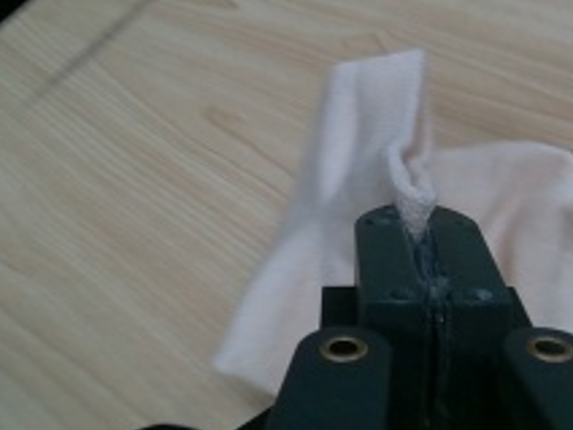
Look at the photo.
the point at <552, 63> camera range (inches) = 7.8
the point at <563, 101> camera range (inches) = 7.4
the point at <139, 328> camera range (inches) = 7.8
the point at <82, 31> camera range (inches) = 12.2
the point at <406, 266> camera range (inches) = 3.3
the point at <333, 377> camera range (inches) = 2.6
